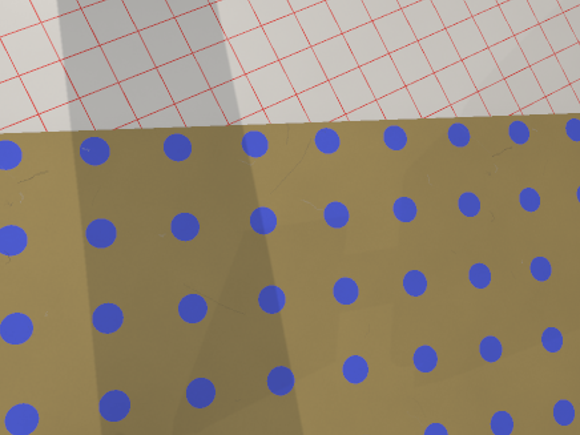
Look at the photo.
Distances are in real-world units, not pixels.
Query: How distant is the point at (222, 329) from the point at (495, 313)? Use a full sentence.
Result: The distance separating the point at (495, 313) and the point at (222, 329) is roughly 105mm.
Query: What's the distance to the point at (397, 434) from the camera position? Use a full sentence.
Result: The point at (397, 434) is at a depth of 211mm.
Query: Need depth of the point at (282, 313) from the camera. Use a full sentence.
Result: From where the picture was taken, the point at (282, 313) is about 205mm away.
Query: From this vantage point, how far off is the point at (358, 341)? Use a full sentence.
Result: Measured from the camera, the point at (358, 341) is 212mm away.
